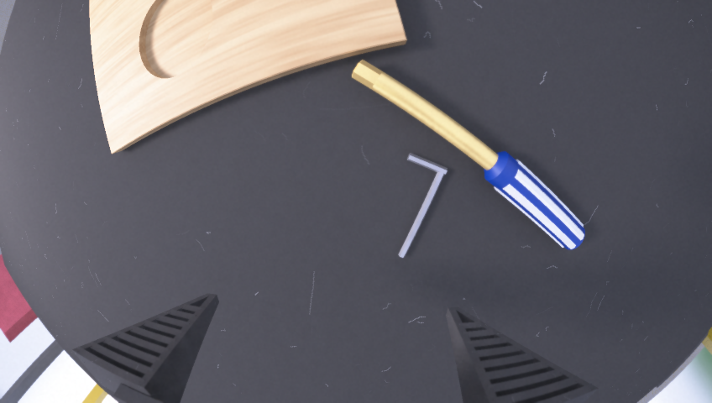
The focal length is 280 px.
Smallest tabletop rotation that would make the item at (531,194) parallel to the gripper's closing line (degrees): 30
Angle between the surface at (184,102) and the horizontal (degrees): 0
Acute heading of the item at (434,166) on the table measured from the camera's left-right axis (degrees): 70
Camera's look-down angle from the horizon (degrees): 69
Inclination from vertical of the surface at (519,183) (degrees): 82
